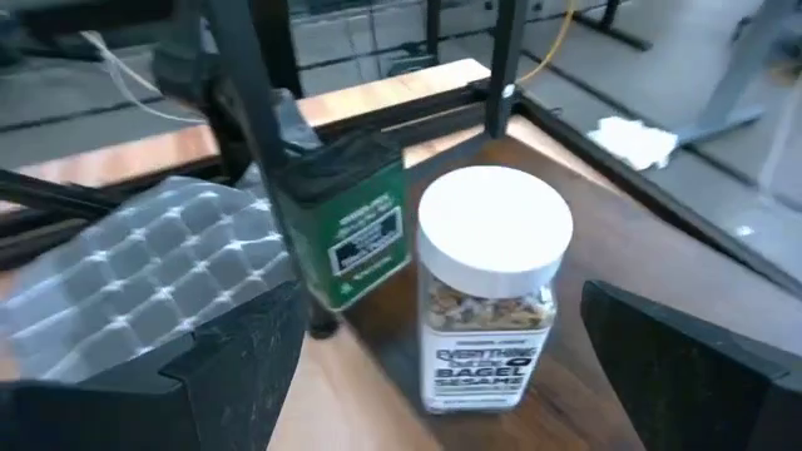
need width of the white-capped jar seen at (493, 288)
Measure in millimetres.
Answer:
Around 43 millimeters
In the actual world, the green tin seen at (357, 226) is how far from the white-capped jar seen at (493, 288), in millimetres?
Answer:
Around 97 millimeters
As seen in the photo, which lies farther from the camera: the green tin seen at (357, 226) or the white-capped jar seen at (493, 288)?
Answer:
The green tin
